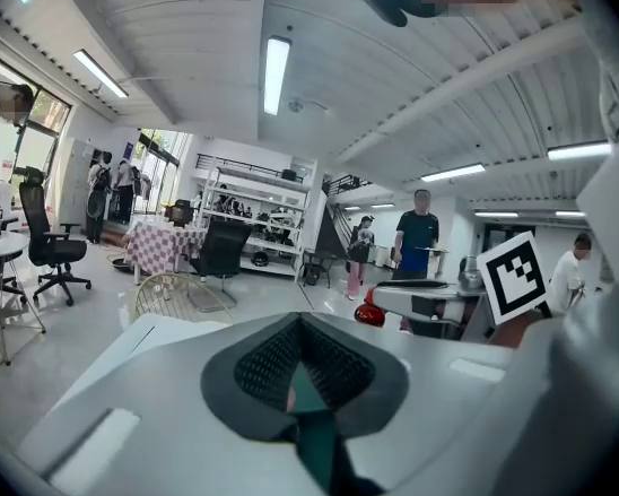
> Between the spot at pixel (421,285) and the spot at pixel (377,105), what's the distance? (in feet) A rough figure will do.
As the crow flies, the spot at pixel (421,285) to the spot at pixel (377,105) is 9 ft.
> I need to know which is nearer the camera, the spot at pixel (159,261) or the spot at pixel (377,105).
In this photo, of the spot at pixel (159,261) and the spot at pixel (377,105), the one closer to the camera is the spot at pixel (159,261).
> What's the as-the-crow-flies distance from the spot at pixel (296,87) to the spot at pixel (159,249)? (in feet) A rough figure will do.
A straight line from the spot at pixel (296,87) to the spot at pixel (159,249) would be 8 ft long.
> Where along the depth axis is the spot at pixel (288,163), counting from the camera? (in feet) A rough figure will do.
Along the camera's viewing axis, the spot at pixel (288,163) is 18 ft out.
> The spot at pixel (296,87) and the spot at pixel (421,285): which one is nearer to the camera?
Between the spot at pixel (296,87) and the spot at pixel (421,285), the one closer to the camera is the spot at pixel (421,285).
> Looking at this photo, what's the depth of the spot at pixel (159,249)? (in feet) A rough figure will do.
The picture puts the spot at pixel (159,249) at a depth of 5 ft.
> What's the depth to the spot at pixel (442,133)? (in feet) A rough figure will do.
The spot at pixel (442,133) has a depth from the camera of 6 ft.
